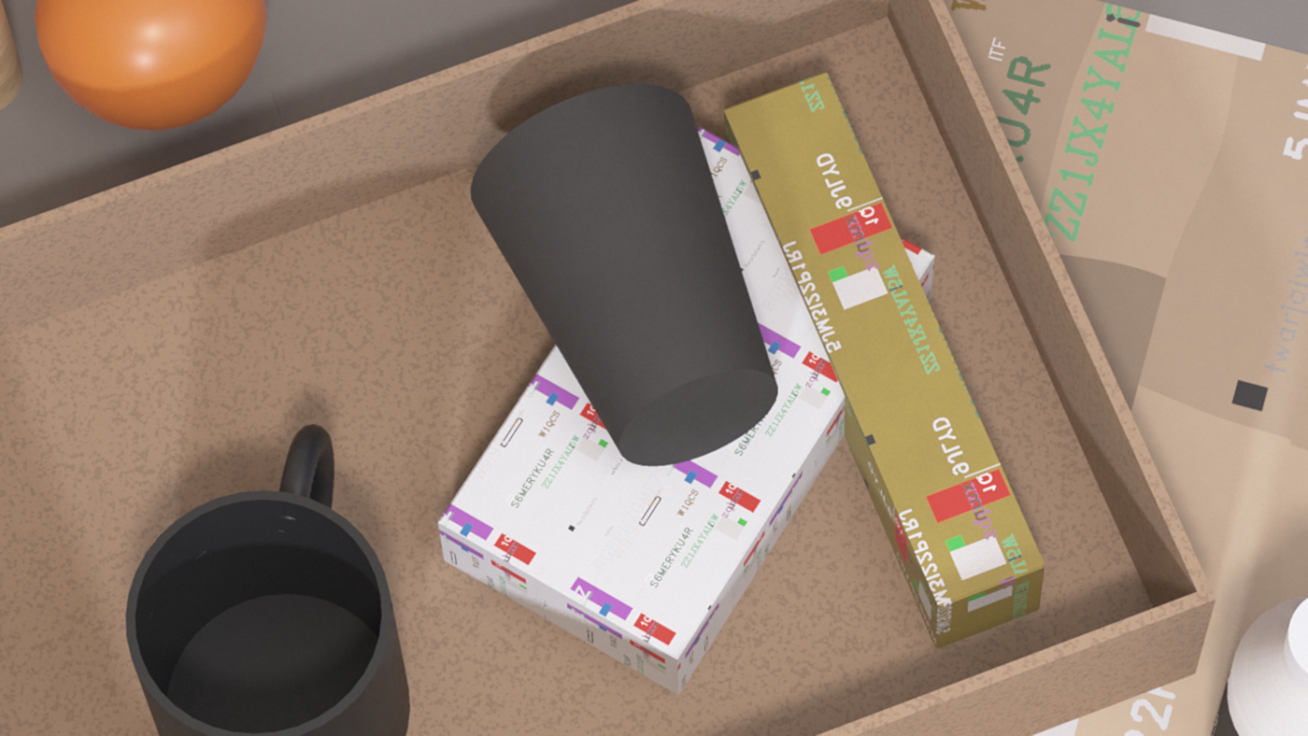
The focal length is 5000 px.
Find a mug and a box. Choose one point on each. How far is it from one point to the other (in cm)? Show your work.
Mug: at (268, 615), depth ≈ 163.8 cm
Box: at (889, 366), depth ≈ 162.3 cm
Gap in the image plane ≈ 21.9 cm
Depth gap = 163.8 − 162.3 = 1.5 cm
Total distance = √(gap in the image plane² + depth gap²) = √(21.9² + 1.5²) = 22.0 cm
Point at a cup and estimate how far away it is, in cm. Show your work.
Position in the image: (632, 268)
Edges: (563, 101), (683, 462)
Size in pixels = √((683 − 563)² + (462 − 101)²) = 380 px
Actual size ≈ 12.2 cm
Distance from the camera = focal length × actual size ÷ size in pixels = 5000 × 12.2 ÷ 380 = 160.5 cm
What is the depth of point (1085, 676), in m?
1.587
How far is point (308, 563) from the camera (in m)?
1.608
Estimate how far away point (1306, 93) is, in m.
1.709
